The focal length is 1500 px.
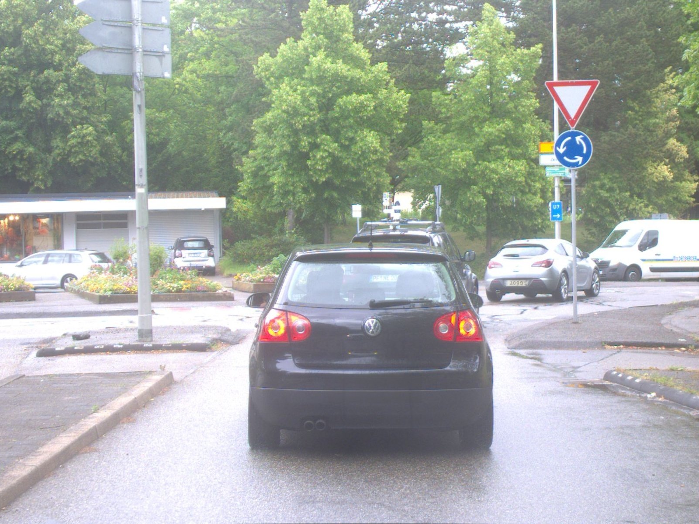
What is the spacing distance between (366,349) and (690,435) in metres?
3.27

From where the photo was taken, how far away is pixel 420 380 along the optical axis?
975 cm

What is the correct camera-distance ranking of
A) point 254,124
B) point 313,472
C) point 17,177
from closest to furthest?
point 313,472 → point 254,124 → point 17,177

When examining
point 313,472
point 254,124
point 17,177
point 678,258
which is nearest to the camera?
point 313,472

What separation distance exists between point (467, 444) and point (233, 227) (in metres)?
56.6

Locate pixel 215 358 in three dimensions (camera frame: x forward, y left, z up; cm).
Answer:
(1874, 168, -120)

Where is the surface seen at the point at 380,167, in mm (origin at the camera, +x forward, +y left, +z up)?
(56861, -1178, 3594)

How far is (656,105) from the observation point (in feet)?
216

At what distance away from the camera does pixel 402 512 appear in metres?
8.32

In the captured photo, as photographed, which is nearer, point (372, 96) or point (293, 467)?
point (293, 467)

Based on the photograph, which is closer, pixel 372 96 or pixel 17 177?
pixel 372 96

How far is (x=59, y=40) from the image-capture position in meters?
79.2

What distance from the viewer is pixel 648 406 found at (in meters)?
13.3

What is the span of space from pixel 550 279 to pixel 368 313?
24.2m

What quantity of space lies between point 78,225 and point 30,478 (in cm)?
5842

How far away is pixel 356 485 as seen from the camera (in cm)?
921

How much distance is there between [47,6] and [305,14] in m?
19.2

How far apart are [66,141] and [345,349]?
70.9 metres

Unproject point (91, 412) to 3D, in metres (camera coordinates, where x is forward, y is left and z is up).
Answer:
(12.03, 2.07, -1.21)

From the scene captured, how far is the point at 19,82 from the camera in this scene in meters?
78.0

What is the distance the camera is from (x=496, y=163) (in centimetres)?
6004

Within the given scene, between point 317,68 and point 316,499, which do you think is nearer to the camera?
point 316,499

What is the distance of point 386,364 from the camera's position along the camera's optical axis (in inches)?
386
